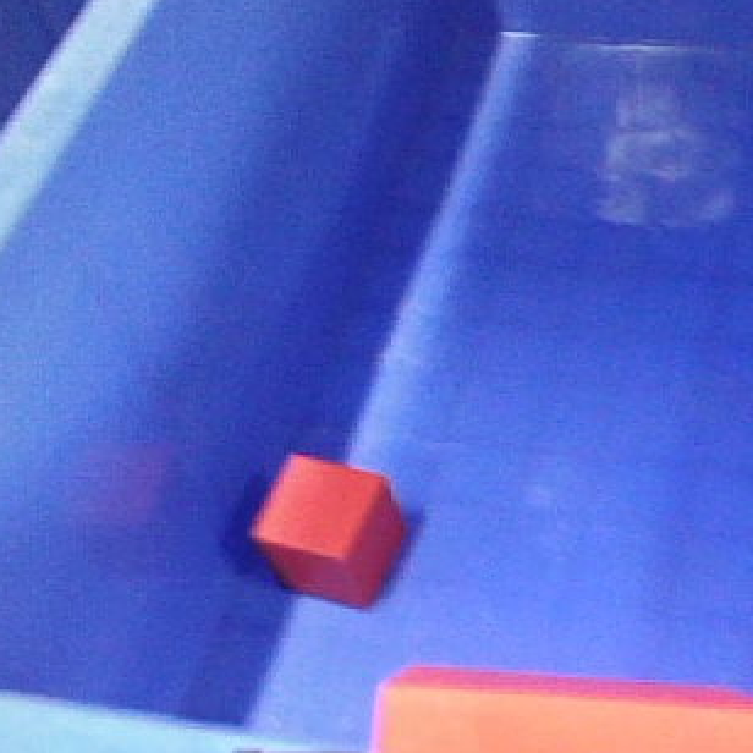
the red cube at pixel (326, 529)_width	50 mm
